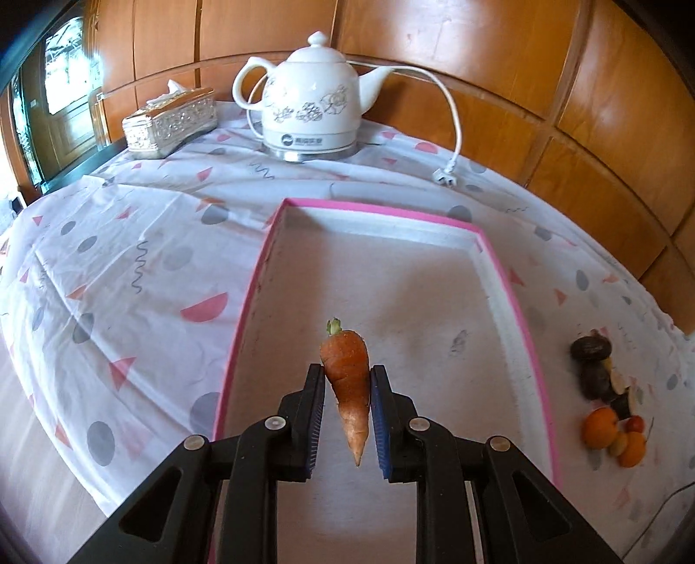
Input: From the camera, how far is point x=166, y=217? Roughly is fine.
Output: 0.23 meters.
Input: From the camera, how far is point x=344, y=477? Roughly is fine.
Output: 0.12 meters.
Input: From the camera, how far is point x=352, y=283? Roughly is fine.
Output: 0.20 meters.
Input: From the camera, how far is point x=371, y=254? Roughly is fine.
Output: 0.22 meters.
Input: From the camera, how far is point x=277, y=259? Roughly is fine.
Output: 0.20 meters.
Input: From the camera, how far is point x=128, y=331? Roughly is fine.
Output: 0.15 meters.
